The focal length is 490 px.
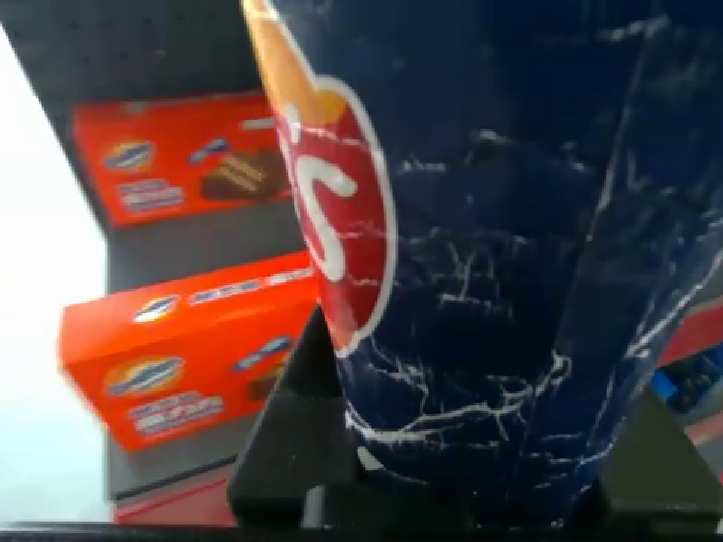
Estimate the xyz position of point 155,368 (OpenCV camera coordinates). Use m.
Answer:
(-0.108, 0.052, 0.270)

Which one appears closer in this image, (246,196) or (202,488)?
(202,488)

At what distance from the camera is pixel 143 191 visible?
0.434 metres

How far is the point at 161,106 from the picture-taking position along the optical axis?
404 mm

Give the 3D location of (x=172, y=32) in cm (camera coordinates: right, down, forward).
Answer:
(-14.6, -18.6, 39.8)

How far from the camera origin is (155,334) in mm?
260

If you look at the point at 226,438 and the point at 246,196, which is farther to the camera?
the point at 246,196

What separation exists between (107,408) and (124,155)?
0.721 ft

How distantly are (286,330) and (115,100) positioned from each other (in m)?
0.262

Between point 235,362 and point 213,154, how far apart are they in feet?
0.717

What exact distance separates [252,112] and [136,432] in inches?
10.44

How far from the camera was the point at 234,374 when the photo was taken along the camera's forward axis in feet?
0.963

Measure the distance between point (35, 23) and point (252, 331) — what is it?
0.914 feet

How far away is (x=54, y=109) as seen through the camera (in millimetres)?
402

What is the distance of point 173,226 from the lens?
0.461 m

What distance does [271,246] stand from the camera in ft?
1.489

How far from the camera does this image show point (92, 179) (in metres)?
0.417

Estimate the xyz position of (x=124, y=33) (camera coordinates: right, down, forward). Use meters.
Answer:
(-0.177, -0.178, 0.387)

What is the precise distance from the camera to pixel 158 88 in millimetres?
418

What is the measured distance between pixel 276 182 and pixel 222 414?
0.770ft
